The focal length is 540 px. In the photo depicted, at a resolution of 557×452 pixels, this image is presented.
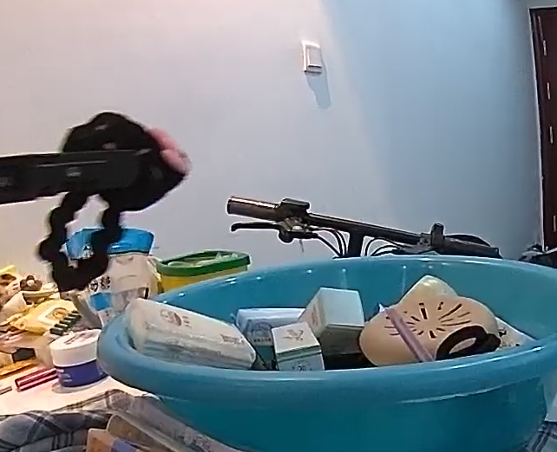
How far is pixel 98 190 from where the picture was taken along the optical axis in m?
0.270

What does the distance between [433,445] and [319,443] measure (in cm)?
5.4

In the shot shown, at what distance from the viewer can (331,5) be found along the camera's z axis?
168.1 centimetres

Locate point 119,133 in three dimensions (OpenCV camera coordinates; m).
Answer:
(-0.086, -0.053, 0.280)

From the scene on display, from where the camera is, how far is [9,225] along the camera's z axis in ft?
2.970

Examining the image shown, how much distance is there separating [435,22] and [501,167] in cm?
114.0

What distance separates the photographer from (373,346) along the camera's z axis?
288 mm

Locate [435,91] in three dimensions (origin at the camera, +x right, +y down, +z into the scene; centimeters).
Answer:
(67.0, -63.0, 228.7)

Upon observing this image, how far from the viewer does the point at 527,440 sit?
0.271 metres

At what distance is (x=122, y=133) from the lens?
11.07 inches

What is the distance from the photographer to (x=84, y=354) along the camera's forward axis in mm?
549

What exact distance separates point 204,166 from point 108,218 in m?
1.015

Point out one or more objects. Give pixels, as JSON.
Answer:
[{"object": "basin", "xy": [361, 417]}]

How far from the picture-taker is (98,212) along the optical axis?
3.439 feet

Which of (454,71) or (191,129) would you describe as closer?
(191,129)

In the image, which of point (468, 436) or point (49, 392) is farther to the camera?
point (49, 392)

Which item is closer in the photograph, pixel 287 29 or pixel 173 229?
pixel 173 229

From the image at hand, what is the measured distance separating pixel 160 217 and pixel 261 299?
737 mm
